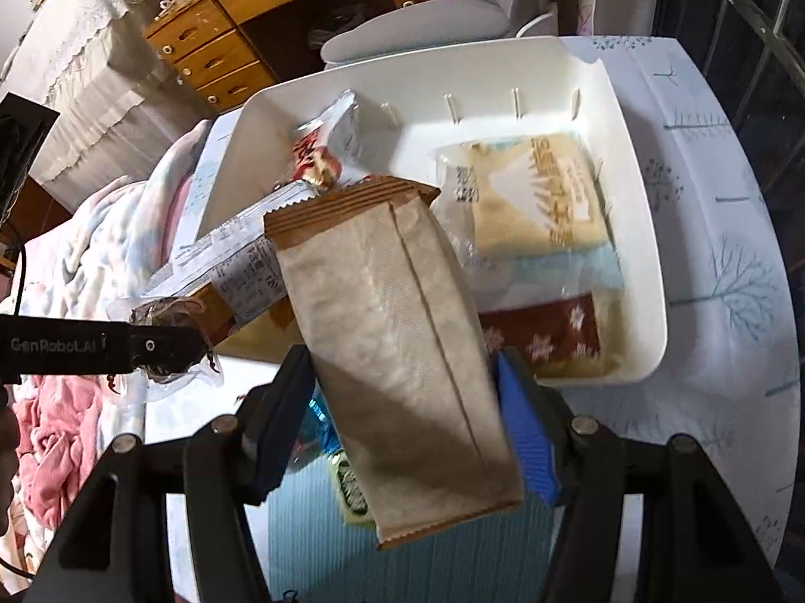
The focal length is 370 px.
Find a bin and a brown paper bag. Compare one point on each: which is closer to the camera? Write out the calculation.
Bin: pixel (635, 217), depth ≈ 17.9 cm
Brown paper bag: pixel (403, 336), depth ≈ 10.9 cm
Compare the depths: 10.9 < 17.9
Closer to the camera: brown paper bag
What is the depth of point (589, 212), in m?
0.221
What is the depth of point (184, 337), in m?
0.149
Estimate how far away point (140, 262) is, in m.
0.547
